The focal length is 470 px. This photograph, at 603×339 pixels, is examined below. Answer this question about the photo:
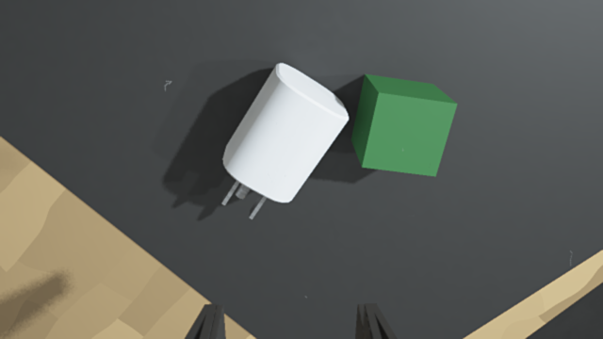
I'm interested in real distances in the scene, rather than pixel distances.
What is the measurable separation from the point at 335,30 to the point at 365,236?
100mm

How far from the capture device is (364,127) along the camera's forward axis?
187 millimetres

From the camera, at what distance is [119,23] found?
185mm

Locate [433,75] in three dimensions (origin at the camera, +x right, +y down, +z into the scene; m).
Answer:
(0.056, -0.040, 0.199)

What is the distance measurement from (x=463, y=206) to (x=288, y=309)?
4.08 inches

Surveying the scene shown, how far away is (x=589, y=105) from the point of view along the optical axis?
20.8cm

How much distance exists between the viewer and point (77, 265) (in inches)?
9.10

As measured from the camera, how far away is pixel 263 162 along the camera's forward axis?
0.564ft

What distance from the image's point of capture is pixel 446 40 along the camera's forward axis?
193 mm

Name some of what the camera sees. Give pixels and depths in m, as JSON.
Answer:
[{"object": "cube", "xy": [401, 125], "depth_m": 0.176}, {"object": "plug", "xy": [282, 137], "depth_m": 0.168}]

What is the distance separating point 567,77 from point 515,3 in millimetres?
42

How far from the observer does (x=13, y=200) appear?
21.5cm

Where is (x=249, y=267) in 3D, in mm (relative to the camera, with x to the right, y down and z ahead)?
(-26, 49, 235)

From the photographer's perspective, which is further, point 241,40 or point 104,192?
point 104,192

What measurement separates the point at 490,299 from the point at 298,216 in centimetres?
11.6

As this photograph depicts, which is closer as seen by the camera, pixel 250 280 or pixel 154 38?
pixel 154 38

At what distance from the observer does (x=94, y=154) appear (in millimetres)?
207

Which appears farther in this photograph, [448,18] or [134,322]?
[134,322]
